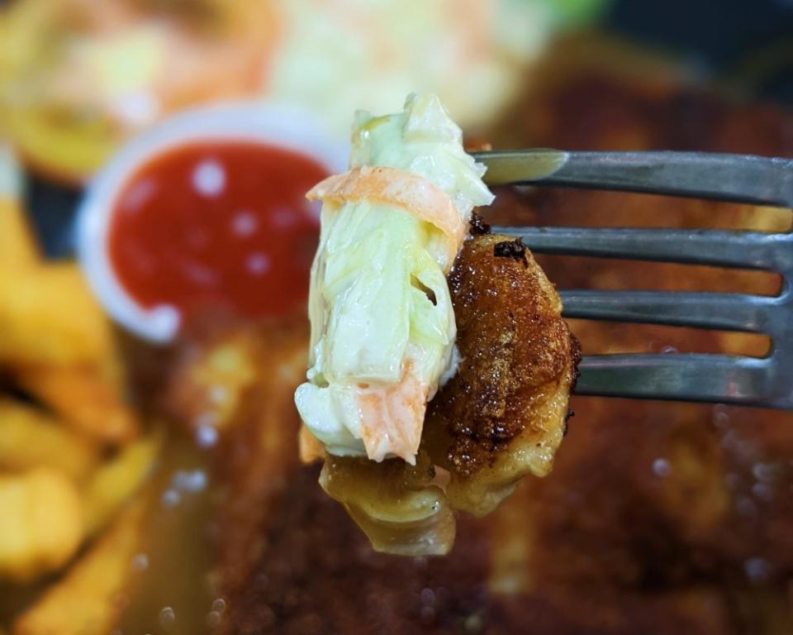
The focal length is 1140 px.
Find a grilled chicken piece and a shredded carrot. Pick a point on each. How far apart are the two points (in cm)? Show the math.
Grilled chicken piece: at (473, 408), depth ≈ 11.5 cm
Shredded carrot: at (398, 197), depth ≈ 11.3 cm
Difference in the image plane ≈ 2.2 cm
Depth difference = 11.5 - 11.3 = 0.2 cm
Distance = sqrt(difference in the image plane^2 + depth difference^2) = sqrt(2.2^2 + 0.2^2) = 2.2 cm
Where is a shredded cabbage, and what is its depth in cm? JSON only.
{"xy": [384, 291], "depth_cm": 10.9}
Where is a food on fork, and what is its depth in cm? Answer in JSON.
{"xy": [427, 340], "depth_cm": 10.9}
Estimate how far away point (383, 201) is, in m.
0.113
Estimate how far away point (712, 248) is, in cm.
12.8
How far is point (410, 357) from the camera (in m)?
0.109
